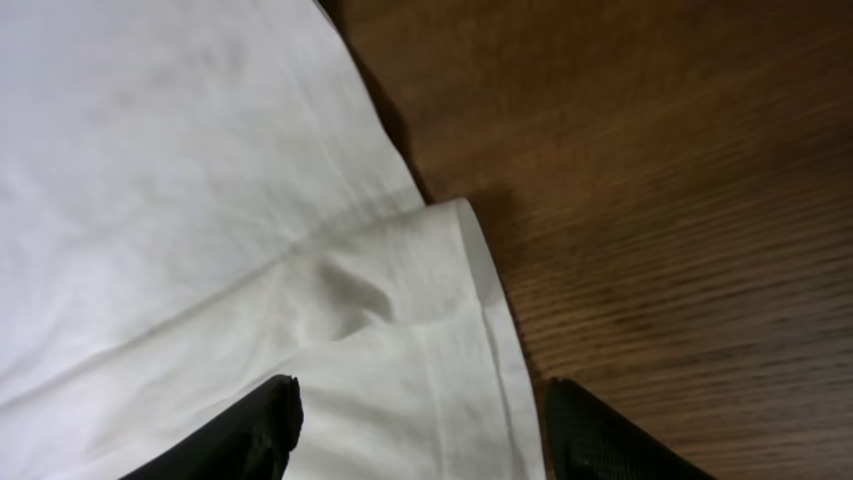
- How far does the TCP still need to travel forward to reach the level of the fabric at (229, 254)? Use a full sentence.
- Measured along the approach axis, the fingertips are short of the fabric at (229, 254) by 4 in.
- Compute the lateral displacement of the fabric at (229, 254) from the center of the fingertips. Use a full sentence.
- The horizontal offset in the image from the tool tip to the fabric at (229, 254) is 3 in left.
